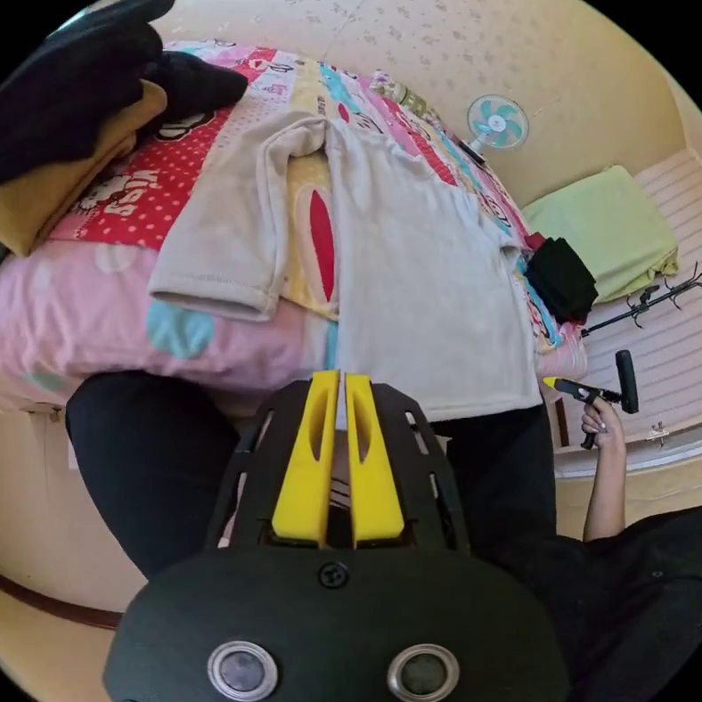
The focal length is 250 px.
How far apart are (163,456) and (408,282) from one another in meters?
0.357

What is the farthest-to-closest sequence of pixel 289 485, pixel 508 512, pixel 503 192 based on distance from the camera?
pixel 503 192 → pixel 508 512 → pixel 289 485

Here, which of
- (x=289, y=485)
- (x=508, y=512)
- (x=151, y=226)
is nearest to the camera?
(x=289, y=485)

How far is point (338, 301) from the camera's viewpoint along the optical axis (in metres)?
0.279

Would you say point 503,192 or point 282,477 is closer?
point 282,477

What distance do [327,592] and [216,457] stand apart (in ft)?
0.714

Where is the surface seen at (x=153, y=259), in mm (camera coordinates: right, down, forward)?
(-184, -92, 187)

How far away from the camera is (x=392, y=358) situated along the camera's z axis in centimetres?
30.2

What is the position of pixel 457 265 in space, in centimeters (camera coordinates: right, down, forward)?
(20.5, -16.7, 45.2)

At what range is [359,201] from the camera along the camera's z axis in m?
0.365

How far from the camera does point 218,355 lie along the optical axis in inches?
8.70

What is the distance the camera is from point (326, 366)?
0.275 metres

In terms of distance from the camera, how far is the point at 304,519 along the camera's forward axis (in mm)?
58

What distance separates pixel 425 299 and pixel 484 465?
33.8 cm

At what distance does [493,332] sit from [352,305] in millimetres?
301

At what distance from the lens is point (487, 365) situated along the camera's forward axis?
1.322 ft

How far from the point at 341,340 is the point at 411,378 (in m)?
0.105

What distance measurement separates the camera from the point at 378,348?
0.293 metres

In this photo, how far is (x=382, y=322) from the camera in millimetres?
305

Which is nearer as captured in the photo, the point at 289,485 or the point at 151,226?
the point at 289,485

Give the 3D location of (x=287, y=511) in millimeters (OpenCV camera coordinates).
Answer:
(-18, 45, 60)

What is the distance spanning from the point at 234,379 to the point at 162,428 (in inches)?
3.60

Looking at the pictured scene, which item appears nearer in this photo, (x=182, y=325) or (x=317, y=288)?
(x=182, y=325)
